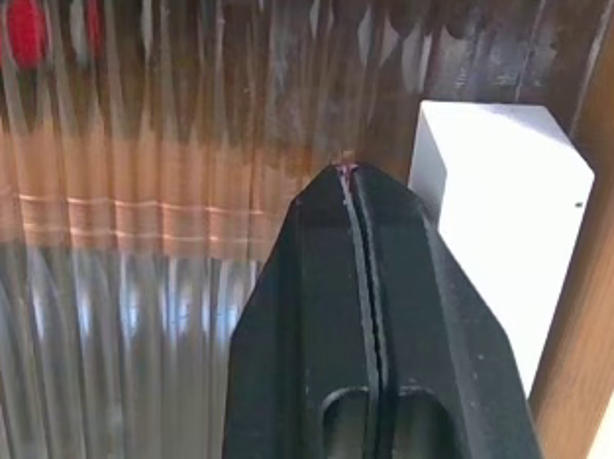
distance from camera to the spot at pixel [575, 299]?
Roughly 0.112m
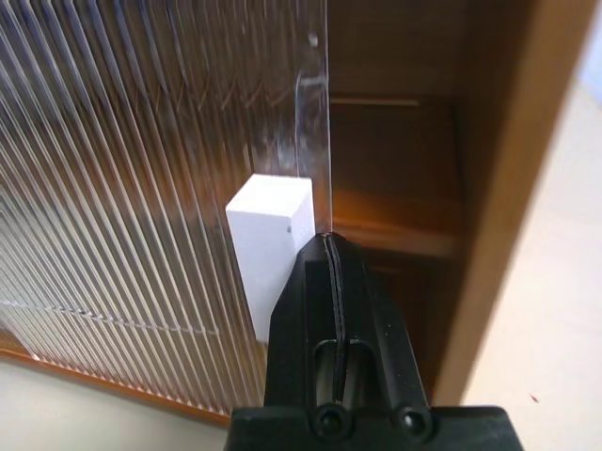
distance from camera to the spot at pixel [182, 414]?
Roughly 0.220m
